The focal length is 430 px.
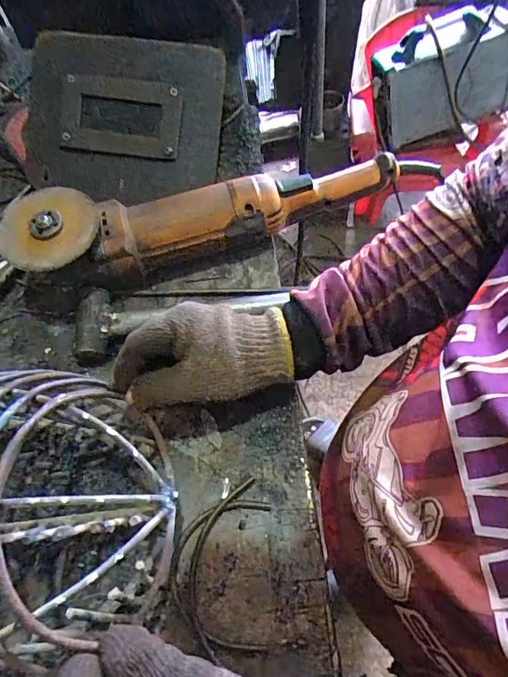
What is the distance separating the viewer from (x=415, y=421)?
0.860ft

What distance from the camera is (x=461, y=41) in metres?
1.25

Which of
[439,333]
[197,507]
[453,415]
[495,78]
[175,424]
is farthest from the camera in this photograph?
[495,78]

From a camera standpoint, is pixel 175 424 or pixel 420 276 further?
pixel 175 424

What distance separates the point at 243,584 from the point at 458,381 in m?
0.23

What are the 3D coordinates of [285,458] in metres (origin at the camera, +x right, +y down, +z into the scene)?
(0.027, 0.103, 0.369)

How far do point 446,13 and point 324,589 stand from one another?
150.1cm

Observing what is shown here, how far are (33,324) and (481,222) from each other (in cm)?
42.5

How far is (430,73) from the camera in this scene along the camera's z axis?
1281mm

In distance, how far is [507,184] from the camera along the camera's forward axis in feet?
0.90

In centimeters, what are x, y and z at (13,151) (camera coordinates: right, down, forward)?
(-28.3, -22.0, 50.8)

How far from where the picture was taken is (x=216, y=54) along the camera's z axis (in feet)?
1.55

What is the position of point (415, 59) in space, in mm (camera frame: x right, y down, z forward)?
(465, -804, 1247)

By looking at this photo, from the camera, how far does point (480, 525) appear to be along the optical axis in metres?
0.21

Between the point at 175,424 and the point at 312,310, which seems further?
the point at 175,424

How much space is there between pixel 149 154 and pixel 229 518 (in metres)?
0.39

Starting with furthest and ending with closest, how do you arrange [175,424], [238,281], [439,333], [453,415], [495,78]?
[495,78] > [238,281] > [175,424] > [439,333] > [453,415]

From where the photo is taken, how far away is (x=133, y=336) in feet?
1.07

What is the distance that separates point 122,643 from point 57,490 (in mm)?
166

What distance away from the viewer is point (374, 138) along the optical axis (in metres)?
1.42

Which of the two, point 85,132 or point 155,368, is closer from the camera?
point 155,368

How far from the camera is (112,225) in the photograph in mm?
402

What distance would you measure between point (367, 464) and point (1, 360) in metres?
0.37
